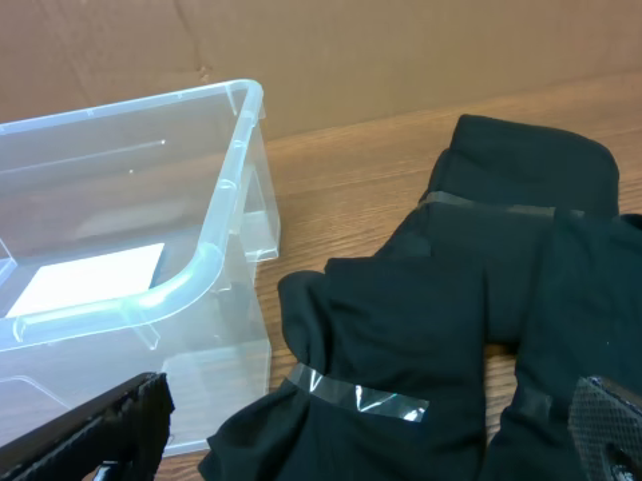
<question>how far from the black garment at <384, 314> are the gripper tips right now
[m] Digits only.</question>
<answer>0.17</answer>
